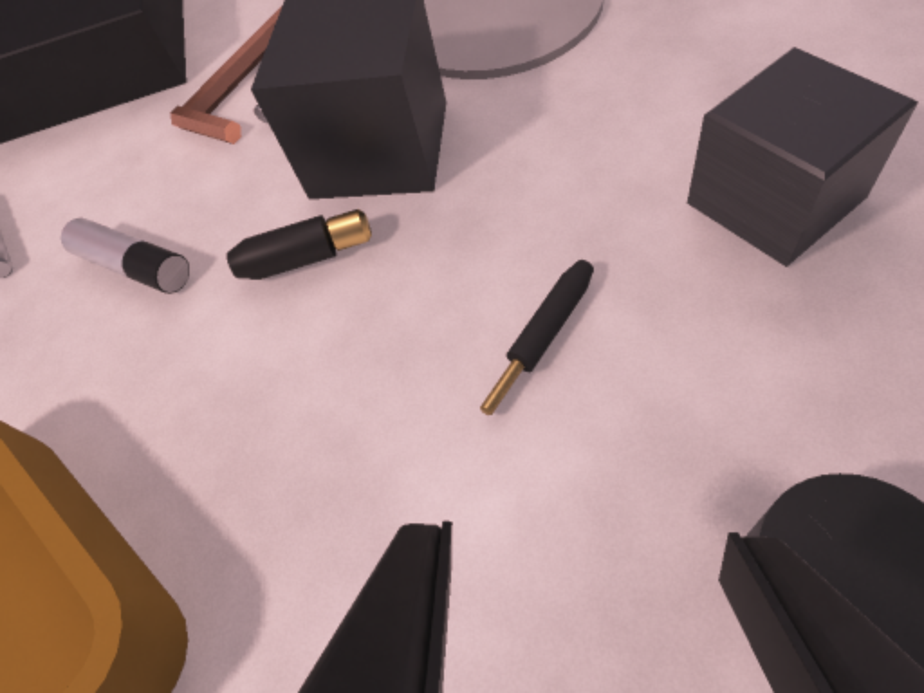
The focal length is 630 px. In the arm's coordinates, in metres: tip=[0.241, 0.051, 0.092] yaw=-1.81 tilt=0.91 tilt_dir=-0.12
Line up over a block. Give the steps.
Block: pixel (794, 152)
Going straight down, the gripper lands at: (586, 610)
Error right in the picture ≈ 0.058 m
Error up in the picture ≈ 0.104 m
Picture right, in the arm's axes = (cos(yaw), sin(yaw)) = (cos(-1.81), sin(-1.81)) = (-0.237, -0.972)
Picture up, in the arm's axes = (-sin(yaw), cos(yaw)) = (0.972, -0.237)
Move = error right · picture right + error up · picture up = 0.058 · (-0.237, -0.972) + 0.104 · (0.972, -0.237) = (0.087, -0.081) m
Target = tip + move = (0.241, 0.051) + (0.087, -0.081) = (0.328, -0.030) m
Length of the move = √(0.087² + (-0.081)²) = 0.119 m
Lined up to begin with (within 0.02 m)? 0.119 ≥ 0.02, so no
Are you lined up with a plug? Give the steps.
Plug: pixel (542, 329)
Going straight down, the gripper lands at: (586, 610)
Error right in the picture ≈ -0.008 m
Error up in the picture ≈ 0.073 m
Picture right, in the arm's axes = (cos(yaw), sin(yaw)) = (cos(-1.81), sin(-1.81)) = (-0.237, -0.972)
Picture up, in the arm's axes = (-sin(yaw), cos(yaw)) = (0.972, -0.237)
Move = error right · picture right + error up · picture up = -0.008 · (-0.237, -0.972) + 0.073 · (0.972, -0.237) = (0.073, -0.010) m
Target = tip + move = (0.241, 0.051) + (0.073, -0.010) = (0.314, 0.041) m
Length of the move = √(0.073² + (-0.010)²) = 0.074 m
Lined up (within 0.02 m)? 0.074 ≥ 0.02, so no
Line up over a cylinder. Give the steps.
Cylinder: pixel (859, 547)
Going straight down, the gripper lands at: (586, 610)
Error right in the picture ≈ 0.052 m
Error up in the picture ≈ 0.009 m
Picture right, in the arm's axes = (cos(yaw), sin(yaw)) = (cos(-1.81), sin(-1.81)) = (-0.237, -0.972)
Picture up, in the arm's axes = (-sin(yaw), cos(yaw)) = (0.972, -0.237)
Move = error right · picture right + error up · picture up = 0.052 · (-0.237, -0.972) + 0.009 · (0.972, -0.237) = (-0.004, -0.053) m
Target = tip + move = (0.241, 0.051) + (-0.004, -0.053) = (0.237, -0.002) m
Length of the move = √((-0.004)² + (-0.053)²) = 0.053 m
Lined up to begin with (within 0.02 m)? 0.053 ≥ 0.02, so no
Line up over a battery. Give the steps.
Battery: pixel (125, 255)
Going straight down, the gripper lands at: (586, 610)
Error right in the picture ≈ -0.148 m
Error up in the picture ≈ 0.110 m
Picture right, in the arm's axes = (cos(yaw), sin(yaw)) = (cos(-1.81), sin(-1.81)) = (-0.237, -0.972)
Picture up, in the arm's axes = (-sin(yaw), cos(yaw)) = (0.972, -0.237)
Move = error right · picture right + error up · picture up = -0.148 · (-0.237, -0.972) + 0.110 · (0.972, -0.237) = (0.142, 0.118) m
Target = tip + move = (0.241, 0.051) + (0.142, 0.118) = (0.383, 0.169) m
Length of the move = √(0.142² + 0.118²) = 0.185 m
Lined up to begin with (within 0.02 m)? 0.185 ≥ 0.02, so no
